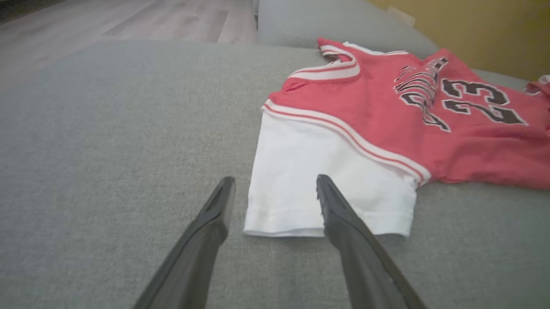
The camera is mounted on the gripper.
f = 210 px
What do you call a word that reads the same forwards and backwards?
A word that reads the same in both directions is called a palindrome.

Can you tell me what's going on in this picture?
Two dark gripper fingers reach over a grey surface where a red jersey lies partly on top of a piece of white fabric.

How far is the point at column 142, row 65 located from the point at column 301, row 163? Answer in centimeters.
25.4

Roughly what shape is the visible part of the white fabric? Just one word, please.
Square

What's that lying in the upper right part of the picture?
It's a red sports jersey with the number 23 on it.

